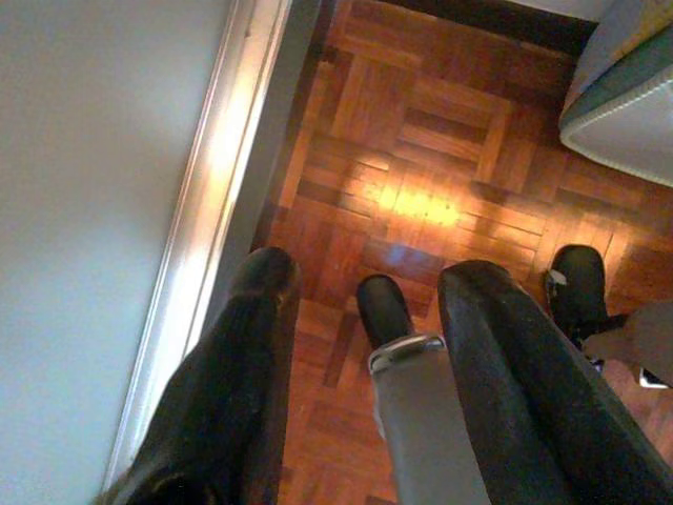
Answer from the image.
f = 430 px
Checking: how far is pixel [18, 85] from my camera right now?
Approximately 24.8 centimeters
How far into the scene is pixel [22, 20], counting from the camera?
Approximately 23.9 centimeters
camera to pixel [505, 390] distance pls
Approximately 6.7 centimeters
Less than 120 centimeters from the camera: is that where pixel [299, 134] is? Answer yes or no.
Yes
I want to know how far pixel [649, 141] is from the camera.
Approximately 47.2 centimeters
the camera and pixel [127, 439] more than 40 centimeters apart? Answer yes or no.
Yes
